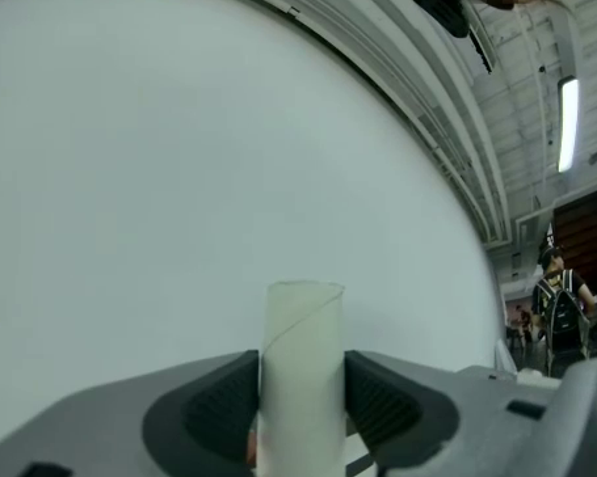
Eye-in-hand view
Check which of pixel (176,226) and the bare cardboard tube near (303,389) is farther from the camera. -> Pixel (176,226) is the more distant one.
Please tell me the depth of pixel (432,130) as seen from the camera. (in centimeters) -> Approximately 117.7 centimeters.
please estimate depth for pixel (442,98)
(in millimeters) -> Around 933 millimeters.
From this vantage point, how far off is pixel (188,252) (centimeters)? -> I'd estimate 18.2 centimeters.
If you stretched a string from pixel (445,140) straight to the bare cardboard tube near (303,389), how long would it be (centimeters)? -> That's roughly 180.9 centimeters.
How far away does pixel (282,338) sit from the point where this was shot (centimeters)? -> About 9.7 centimeters.
